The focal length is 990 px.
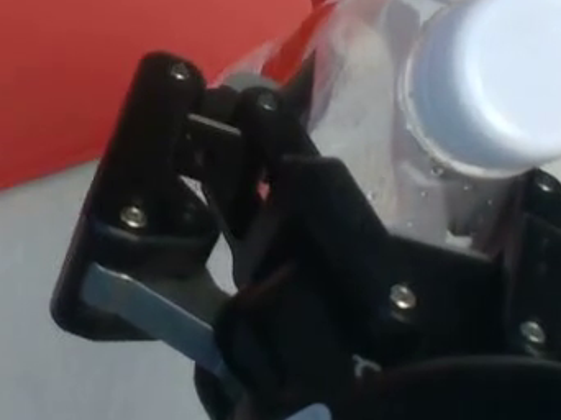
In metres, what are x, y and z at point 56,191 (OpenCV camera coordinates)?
(-0.109, -0.009, 0.481)

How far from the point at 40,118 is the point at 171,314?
1.077ft

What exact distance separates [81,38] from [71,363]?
16.7 centimetres

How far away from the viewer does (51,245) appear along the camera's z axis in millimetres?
490

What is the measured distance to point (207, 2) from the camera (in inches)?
18.31

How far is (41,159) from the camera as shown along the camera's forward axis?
1.542 ft

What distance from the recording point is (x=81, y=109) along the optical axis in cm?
46.9

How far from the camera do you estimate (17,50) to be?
0.457m

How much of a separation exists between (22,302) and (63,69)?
0.391 feet

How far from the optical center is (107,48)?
0.464 m

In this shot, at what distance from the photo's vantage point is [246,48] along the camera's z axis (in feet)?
1.556

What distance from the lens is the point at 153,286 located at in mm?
160

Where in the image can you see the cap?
(512, 73)

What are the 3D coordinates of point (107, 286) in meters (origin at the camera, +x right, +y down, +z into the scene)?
(-0.028, 0.012, 0.159)
